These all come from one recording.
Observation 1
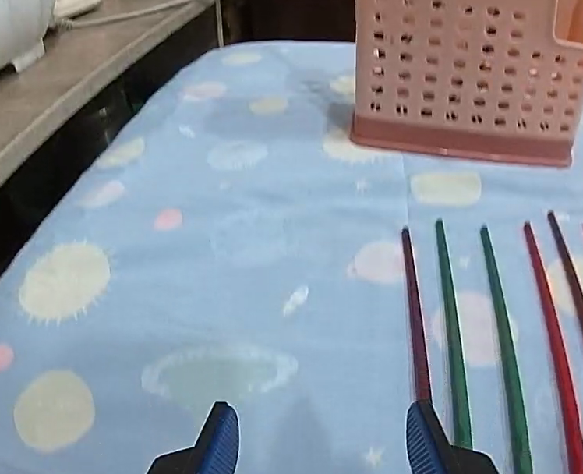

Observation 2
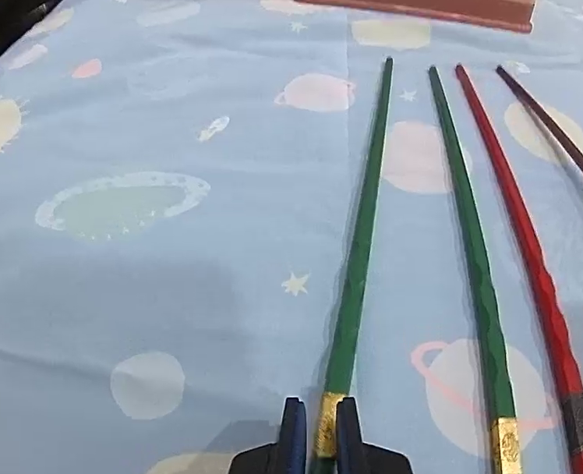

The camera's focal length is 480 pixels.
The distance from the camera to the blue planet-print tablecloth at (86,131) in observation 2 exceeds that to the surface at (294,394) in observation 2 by 8.3 centimeters.
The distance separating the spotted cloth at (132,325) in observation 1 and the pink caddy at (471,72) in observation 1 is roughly 27.6 centimeters.
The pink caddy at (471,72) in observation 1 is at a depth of 31.0 centimeters.
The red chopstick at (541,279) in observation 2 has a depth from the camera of 16.1 centimeters.
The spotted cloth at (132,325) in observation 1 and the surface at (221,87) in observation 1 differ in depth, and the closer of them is the spotted cloth at (132,325) in observation 1.
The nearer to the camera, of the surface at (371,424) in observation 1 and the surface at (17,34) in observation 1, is the surface at (371,424) in observation 1.
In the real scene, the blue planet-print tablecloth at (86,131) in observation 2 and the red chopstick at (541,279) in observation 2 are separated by 21.5 centimeters, point to point.
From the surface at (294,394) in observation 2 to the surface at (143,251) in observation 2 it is 7.8 centimeters.
